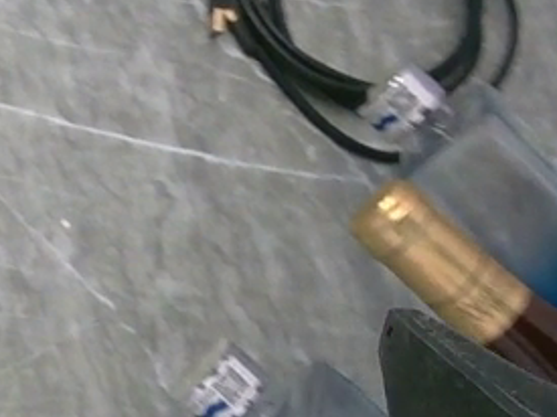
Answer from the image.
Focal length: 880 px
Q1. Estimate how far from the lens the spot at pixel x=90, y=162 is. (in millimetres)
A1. 424 millimetres

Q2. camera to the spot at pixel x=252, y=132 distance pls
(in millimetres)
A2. 462 millimetres

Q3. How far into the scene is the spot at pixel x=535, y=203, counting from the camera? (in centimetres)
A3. 40.1 centimetres

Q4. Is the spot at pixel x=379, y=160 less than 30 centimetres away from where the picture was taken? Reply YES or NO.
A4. NO

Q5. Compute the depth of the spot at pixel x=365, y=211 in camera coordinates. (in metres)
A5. 0.326 metres

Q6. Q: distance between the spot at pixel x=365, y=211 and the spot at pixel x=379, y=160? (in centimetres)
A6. 16.4 centimetres

